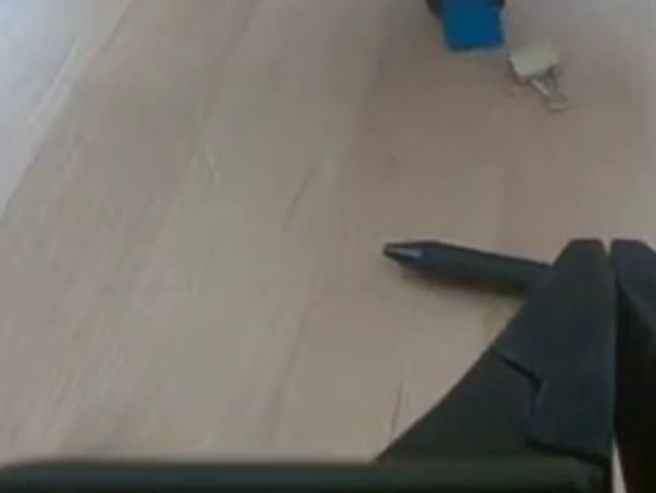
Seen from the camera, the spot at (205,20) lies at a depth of thirty-one centimetres.
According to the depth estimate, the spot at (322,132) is twenty-seven centimetres from the camera.
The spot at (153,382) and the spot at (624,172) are fourteen centimetres apart.
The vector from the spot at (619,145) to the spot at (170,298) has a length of thirteen centimetres.
